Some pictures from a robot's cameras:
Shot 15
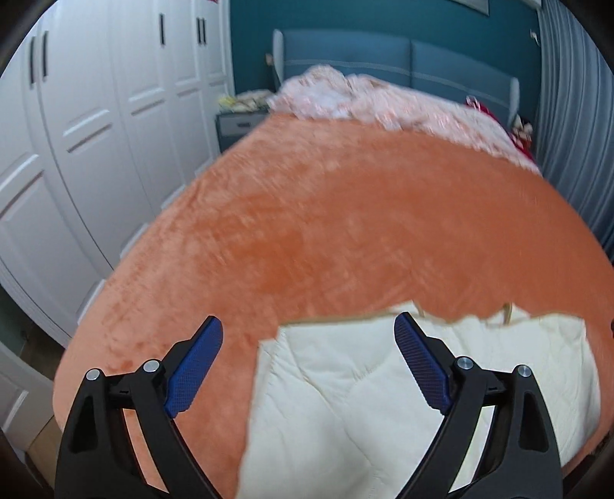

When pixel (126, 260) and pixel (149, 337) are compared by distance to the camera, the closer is pixel (149, 337).
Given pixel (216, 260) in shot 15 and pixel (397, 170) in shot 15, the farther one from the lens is pixel (397, 170) in shot 15.
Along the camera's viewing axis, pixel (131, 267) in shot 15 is 0.35 m out.
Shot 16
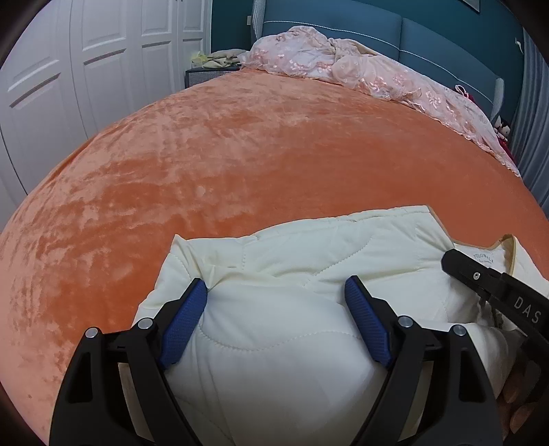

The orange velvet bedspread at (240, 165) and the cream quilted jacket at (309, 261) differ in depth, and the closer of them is the cream quilted jacket.
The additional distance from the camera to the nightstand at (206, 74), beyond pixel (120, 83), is 0.41 m.
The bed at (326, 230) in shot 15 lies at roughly 0.43 m from the camera.
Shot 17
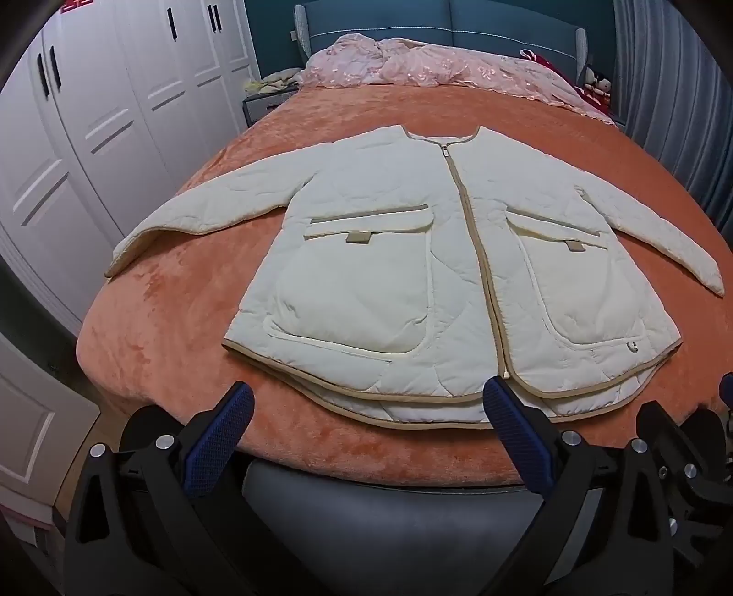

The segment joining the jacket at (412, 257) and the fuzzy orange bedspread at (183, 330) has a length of 0.26 m.
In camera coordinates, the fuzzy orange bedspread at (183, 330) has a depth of 0.27 m.
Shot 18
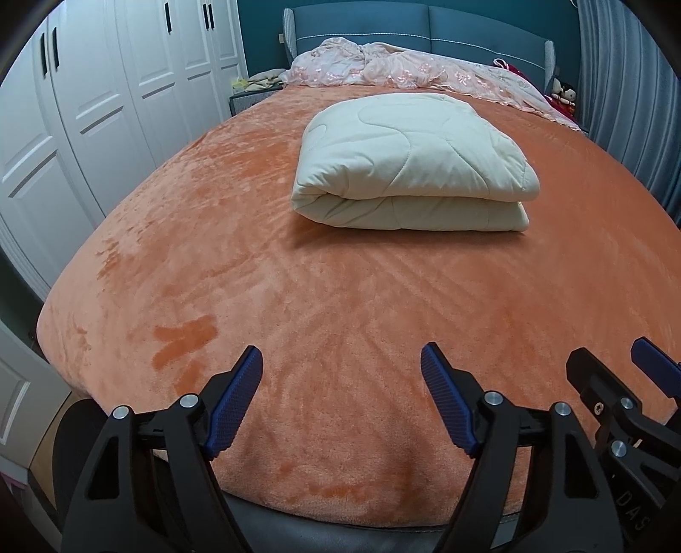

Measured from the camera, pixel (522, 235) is 0.26 m away.
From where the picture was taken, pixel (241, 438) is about 0.14 m away.
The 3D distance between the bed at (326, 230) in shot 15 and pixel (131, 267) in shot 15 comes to 0.38 m.
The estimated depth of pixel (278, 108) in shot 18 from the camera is 0.73 m.
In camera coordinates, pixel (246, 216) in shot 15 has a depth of 0.46 m.
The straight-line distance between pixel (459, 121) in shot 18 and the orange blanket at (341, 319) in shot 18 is 0.28 m.
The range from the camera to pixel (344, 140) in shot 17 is 0.50 m.
